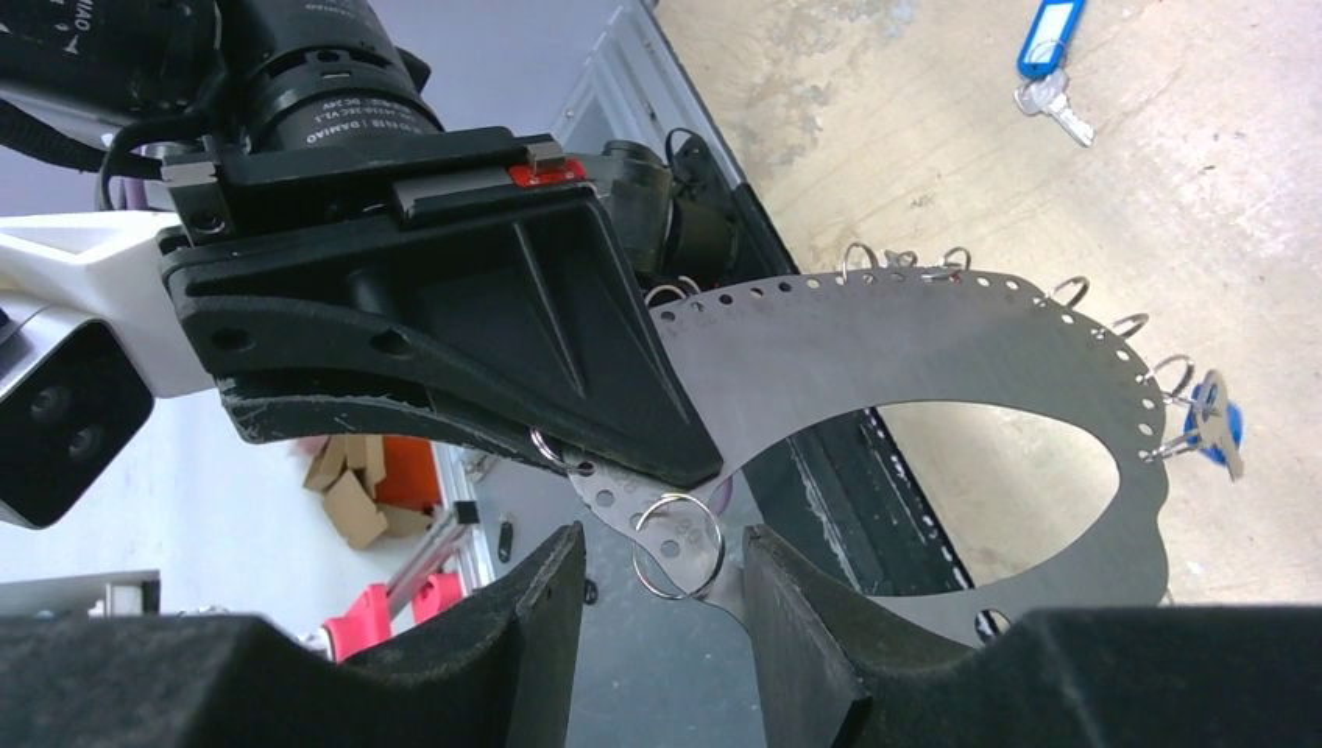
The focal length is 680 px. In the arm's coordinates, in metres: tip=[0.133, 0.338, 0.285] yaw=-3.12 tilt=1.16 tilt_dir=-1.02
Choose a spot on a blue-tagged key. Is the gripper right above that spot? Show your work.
Blue-tagged key: at (1034, 63)
Spot straight below the gripper: (1088, 472)
Gap right in the picture ≈ -0.008 m
Gap up in the picture ≈ 0.211 m
Picture right, in the arm's axes = (cos(yaw), sin(yaw)) = (cos(-3.12), sin(-3.12)) = (-1.000, -0.022)
Picture up, in the arm's axes = (-sin(yaw), cos(yaw)) = (0.022, -1.000)
Move = gap right × picture right + gap up × picture up = -0.008 × (-1.000, -0.022) + 0.211 × (0.022, -1.000) = (0.013, -0.211) m
Target = tip + move = (0.133, 0.338) + (0.013, -0.211) = (0.146, 0.127) m
Distance to move = √(0.013² + (-0.211)²) = 0.211 m
Lined up (within 0.02 m)? 0.211 ≥ 0.02, so no
